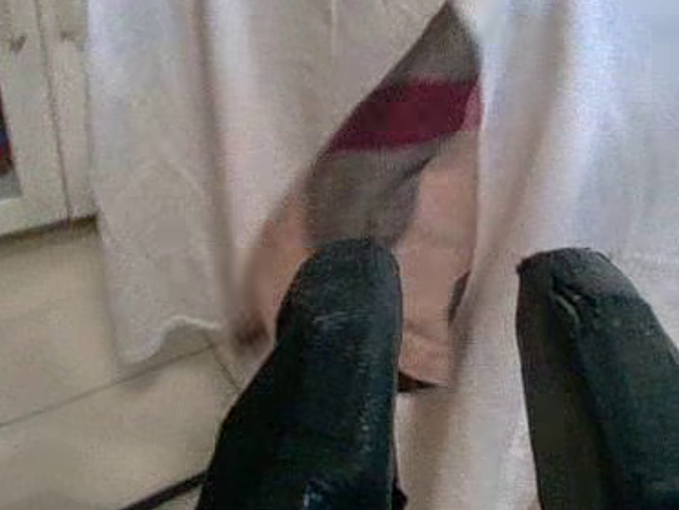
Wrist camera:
the spot at [381, 337] depth (from camera) = 78 mm
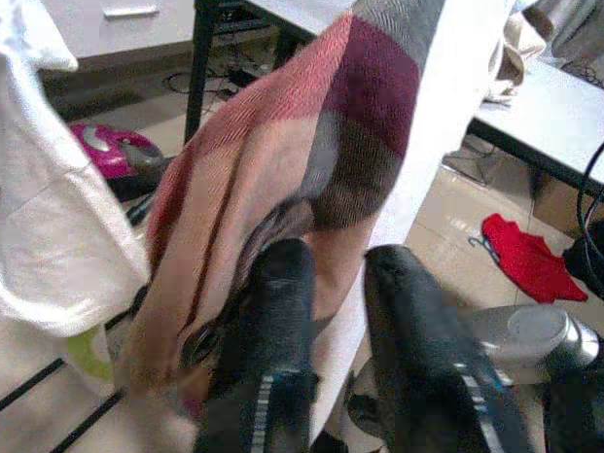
the spot at [364, 172] depth (from camera) = 95 mm
